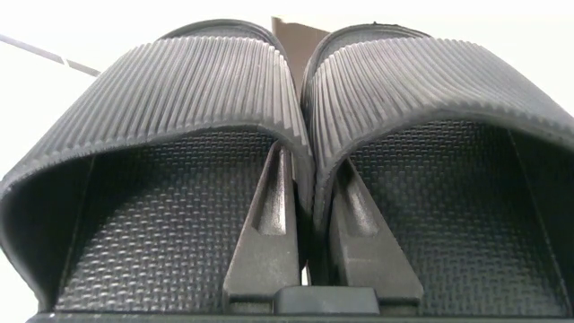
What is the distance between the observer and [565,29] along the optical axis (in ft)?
1.055

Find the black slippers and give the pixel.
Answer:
[206,117]
